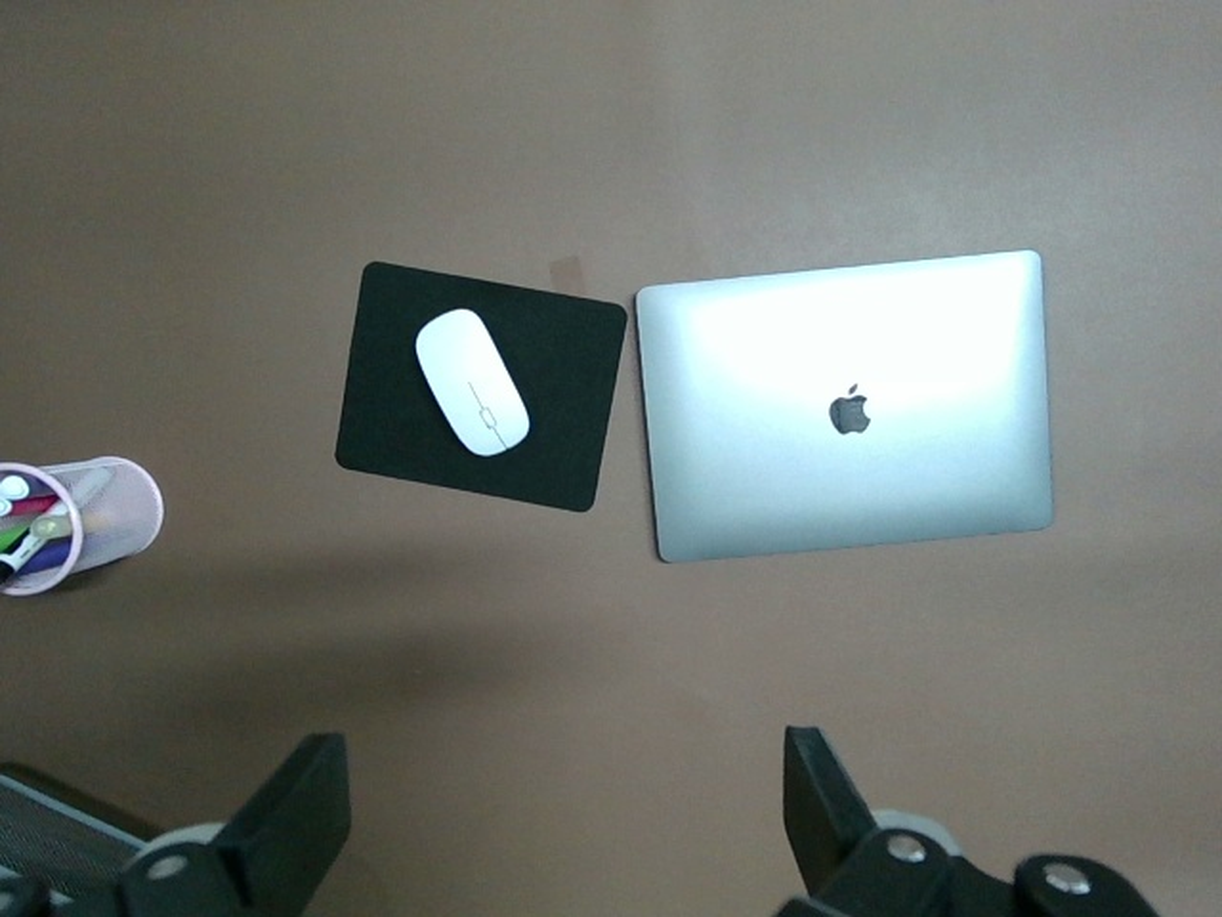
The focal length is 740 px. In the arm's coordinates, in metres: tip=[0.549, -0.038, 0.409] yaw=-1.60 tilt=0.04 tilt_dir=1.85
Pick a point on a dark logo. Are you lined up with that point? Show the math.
Dark logo: pixel (846, 411)
Going straight down, the gripper lands at: (626, 492)
Error right in the picture ≈ 0.168 m
Error up in the picture ≈ 0.060 m
Picture right, in the arm's axes = (cos(yaw), sin(yaw)) = (cos(-1.60), sin(-1.60)) = (-0.029, -1.000)
Picture up, in the arm's axes = (-sin(yaw), cos(yaw)) = (1.000, -0.029)
Move = error right * picture right + error up * picture up = 0.168 * (-0.029, -1.000) + 0.060 * (1.000, -0.029) = (0.055, -0.170) m
New position = tip + move = (0.549, -0.038) + (0.055, -0.170) = (0.604, -0.208) m
Length of the move = sqrt(0.055^2 + (-0.170)^2) = 0.179 m
Lined up (within 0.02 m)? 0.179 >= 0.02, so no
